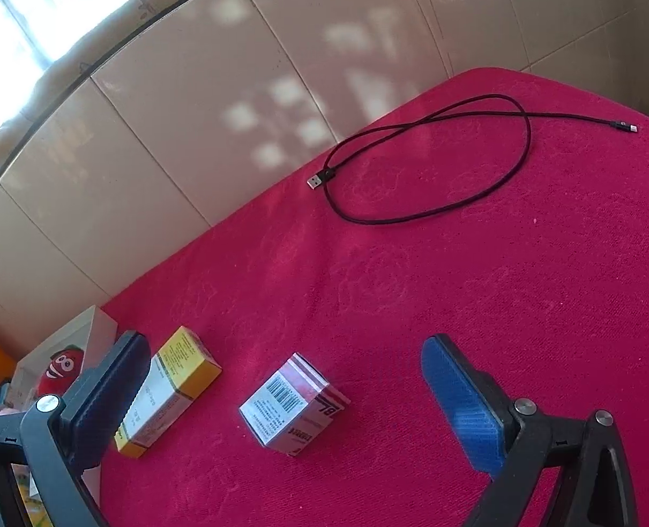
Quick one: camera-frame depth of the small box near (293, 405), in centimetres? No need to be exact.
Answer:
Around 16 centimetres
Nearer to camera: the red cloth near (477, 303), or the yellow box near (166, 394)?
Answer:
The red cloth
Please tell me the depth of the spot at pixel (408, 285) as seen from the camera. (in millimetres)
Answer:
Around 220 millimetres
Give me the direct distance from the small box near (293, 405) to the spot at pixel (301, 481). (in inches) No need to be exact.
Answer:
Around 2 inches
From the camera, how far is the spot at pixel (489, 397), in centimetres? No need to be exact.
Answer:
Around 8 centimetres
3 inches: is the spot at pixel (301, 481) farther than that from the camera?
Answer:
Yes
